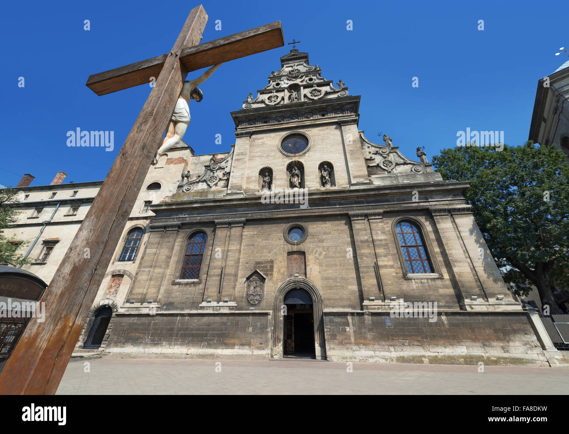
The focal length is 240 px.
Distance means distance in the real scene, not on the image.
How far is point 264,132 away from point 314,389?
16871 millimetres

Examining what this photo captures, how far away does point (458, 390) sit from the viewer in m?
5.00

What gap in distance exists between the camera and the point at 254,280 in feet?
42.4

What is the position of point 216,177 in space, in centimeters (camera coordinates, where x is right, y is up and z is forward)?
(-484, 283, 1717)

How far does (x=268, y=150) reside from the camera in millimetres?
17578

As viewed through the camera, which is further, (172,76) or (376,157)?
(376,157)

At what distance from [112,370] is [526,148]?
80.9 ft

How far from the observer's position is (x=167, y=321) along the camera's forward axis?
12.4m

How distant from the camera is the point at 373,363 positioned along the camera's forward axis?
10000 millimetres

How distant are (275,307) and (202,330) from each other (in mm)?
3764

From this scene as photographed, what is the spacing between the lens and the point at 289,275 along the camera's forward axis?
12953 mm

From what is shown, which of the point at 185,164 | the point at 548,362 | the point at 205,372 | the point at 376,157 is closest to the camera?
the point at 205,372

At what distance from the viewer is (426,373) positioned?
24.5 ft

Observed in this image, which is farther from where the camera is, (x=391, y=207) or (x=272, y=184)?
(x=272, y=184)

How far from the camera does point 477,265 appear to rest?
11523mm

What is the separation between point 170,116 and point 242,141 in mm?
16188

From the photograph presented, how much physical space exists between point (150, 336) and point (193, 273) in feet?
11.8

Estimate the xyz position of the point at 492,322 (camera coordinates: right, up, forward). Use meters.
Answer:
(8.92, -4.52, 10.30)

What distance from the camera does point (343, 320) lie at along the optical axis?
37.0ft

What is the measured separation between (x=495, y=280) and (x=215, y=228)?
14.7 meters

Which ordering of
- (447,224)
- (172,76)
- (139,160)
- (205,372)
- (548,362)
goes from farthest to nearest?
1. (447,224)
2. (548,362)
3. (205,372)
4. (172,76)
5. (139,160)

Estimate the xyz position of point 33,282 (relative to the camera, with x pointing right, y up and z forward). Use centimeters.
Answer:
(-655, -169, 625)

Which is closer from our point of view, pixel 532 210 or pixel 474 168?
pixel 532 210
